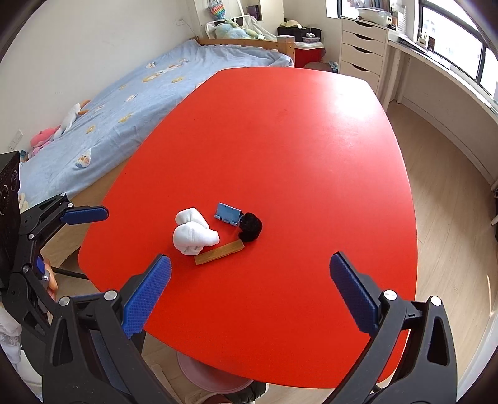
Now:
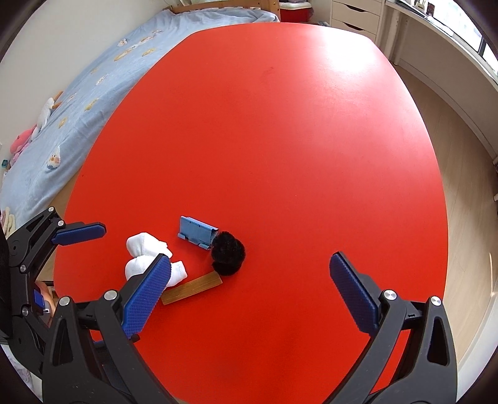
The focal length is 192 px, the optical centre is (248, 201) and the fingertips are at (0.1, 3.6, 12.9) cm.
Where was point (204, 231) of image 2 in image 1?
[234, 213]
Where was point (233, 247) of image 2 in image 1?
[255, 221]
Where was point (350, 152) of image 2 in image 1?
[341, 174]
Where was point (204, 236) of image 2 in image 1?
[234, 217]
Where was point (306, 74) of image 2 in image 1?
[313, 115]
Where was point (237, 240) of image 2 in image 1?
[257, 218]
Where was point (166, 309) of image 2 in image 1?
[197, 268]
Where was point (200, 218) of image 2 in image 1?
[232, 204]
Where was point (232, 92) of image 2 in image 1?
[254, 124]
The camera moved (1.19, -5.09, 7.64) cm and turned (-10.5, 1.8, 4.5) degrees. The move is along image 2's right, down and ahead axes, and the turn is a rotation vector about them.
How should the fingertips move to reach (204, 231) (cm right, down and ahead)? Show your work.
Same point in image 1: (234, 213)
Lens distortion: small
Corrected for the turn = (234, 213) rotated by (10.5, -1.8, -4.5) degrees = (227, 179)
Shift in y = 179 - 231 = -52 px
Pixels from centre = 179 - 201 = -22 px
Depth = (focal length * move down - pixels from centre * move ahead) / shift = (192 * (-5.09) - (-22) * 7.64) / (-52) = (-977.28 - (-168.08)) / (-52) = -809.2 / (-52) = 15.6 cm
Right of the camera = (x - centre x) * depth / focal length = (204 - 248) * 15.6 / 192 = -3.6 cm
Down from the camera = (y - centre y) * depth / focal length = (231 - 201) * 15.6 / 192 = 2.4 cm
Offset = (right, down, depth) - fingertips = (-3.6, 2.4, 15.6) - (0.1, 3.6, 12.9) = (-3.7, -1.2, 2.7) cm
Would closing now pinch that exact spot? no
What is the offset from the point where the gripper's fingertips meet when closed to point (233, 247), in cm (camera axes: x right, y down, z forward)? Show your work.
Same point in image 1: (255, 221)
Lens distortion: small
Corrected for the turn = (255, 221) rotated by (10.5, -1.8, -4.5) degrees = (249, 185)
Shift in y = 185 - 247 = -62 px
Pixels from centre = 185 - 201 = -16 px
Depth = (focal length * move down - pixels from centre * move ahead) / shift = (192 * (-5.09) - (-16) * 7.64) / (-62) = (-977.28 - (-122.24)) / (-62) = -855.04 / (-62) = 13.8 cm
Right of the camera = (x - centre x) * depth / focal length = (233 - 248) * 13.8 / 192 = -1.1 cm
Down from the camera = (y - centre y) * depth / focal length = (247 - 201) * 13.8 / 192 = 3.3 cm
Offset = (right, down, depth) - fingertips = (-1.1, 3.3, 13.8) - (0.1, 3.6, 12.9) = (-1.2, -0.3, 0.9) cm
Would closing now pinch that exact spot? maybe
